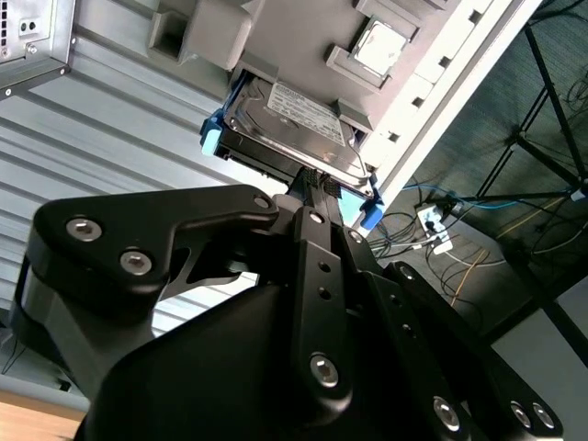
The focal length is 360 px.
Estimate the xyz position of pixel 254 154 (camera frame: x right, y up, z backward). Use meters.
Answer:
(-0.022, 0.037, -0.208)

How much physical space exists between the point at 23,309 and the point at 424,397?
0.280ft

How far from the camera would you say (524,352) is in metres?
1.58

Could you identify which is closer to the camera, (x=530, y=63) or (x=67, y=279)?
(x=67, y=279)

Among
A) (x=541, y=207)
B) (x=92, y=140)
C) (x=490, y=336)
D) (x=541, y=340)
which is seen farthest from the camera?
(x=490, y=336)

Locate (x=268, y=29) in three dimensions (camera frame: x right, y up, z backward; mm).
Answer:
(-20, 159, -304)

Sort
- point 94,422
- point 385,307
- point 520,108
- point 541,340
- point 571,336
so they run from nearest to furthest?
1. point 94,422
2. point 385,307
3. point 571,336
4. point 520,108
5. point 541,340

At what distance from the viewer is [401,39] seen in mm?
295

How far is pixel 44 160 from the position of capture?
382mm

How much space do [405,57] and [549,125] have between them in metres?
1.15

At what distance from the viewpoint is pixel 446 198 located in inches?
52.62

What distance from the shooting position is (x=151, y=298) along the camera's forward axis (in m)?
0.07

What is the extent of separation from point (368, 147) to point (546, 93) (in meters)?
1.09

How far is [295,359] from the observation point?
0.06 metres

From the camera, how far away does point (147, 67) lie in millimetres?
329

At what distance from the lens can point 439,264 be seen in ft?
4.96

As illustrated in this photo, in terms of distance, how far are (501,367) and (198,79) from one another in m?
0.32

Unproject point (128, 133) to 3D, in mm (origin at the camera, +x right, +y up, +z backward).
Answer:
(-166, 86, -364)

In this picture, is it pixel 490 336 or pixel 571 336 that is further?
pixel 490 336

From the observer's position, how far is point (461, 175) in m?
1.30

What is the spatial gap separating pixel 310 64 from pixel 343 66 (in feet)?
0.09

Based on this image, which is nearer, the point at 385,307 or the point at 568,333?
the point at 385,307

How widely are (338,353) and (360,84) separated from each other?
0.955ft
